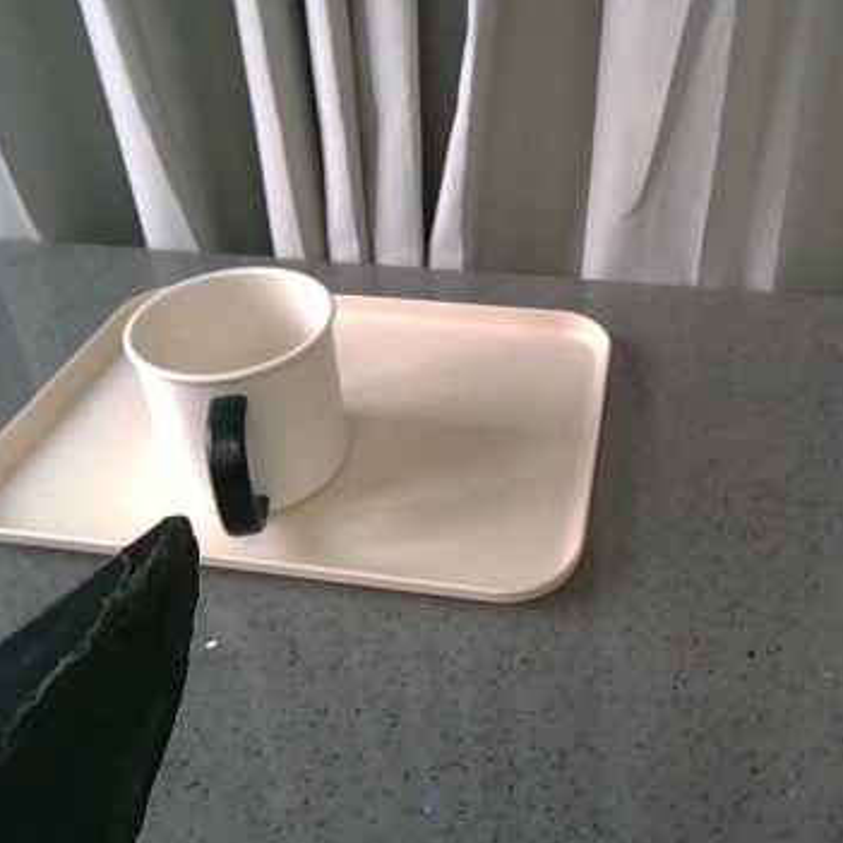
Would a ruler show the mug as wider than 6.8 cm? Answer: Yes
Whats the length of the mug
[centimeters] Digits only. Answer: 12.2
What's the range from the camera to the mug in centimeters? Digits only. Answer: 49.1
